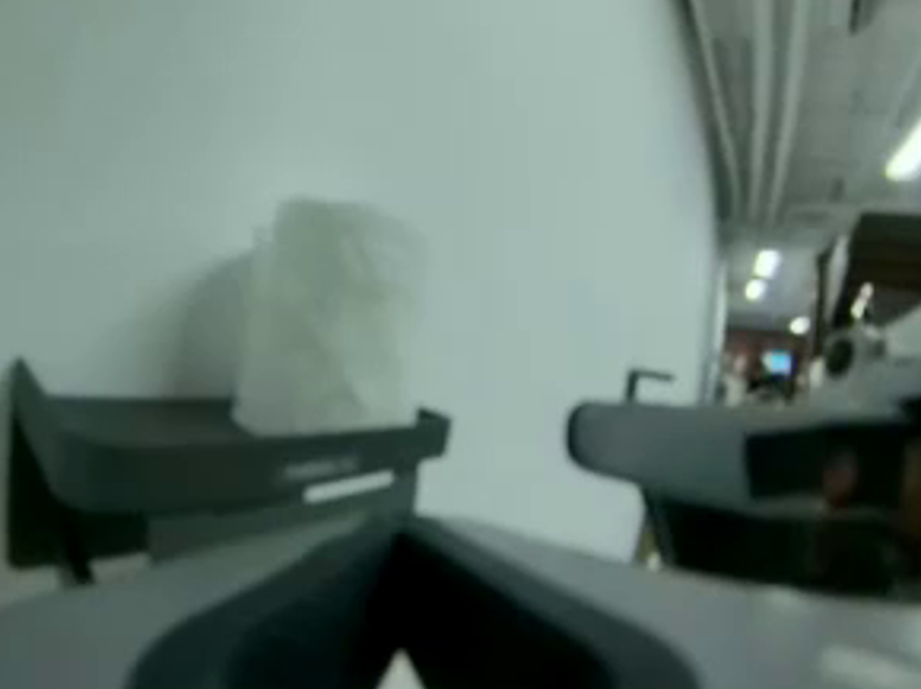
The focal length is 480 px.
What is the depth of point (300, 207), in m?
0.196
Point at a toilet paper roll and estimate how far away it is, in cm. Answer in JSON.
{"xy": [338, 277], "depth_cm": 18.7}
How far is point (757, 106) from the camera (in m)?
2.086
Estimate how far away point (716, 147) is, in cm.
295.0
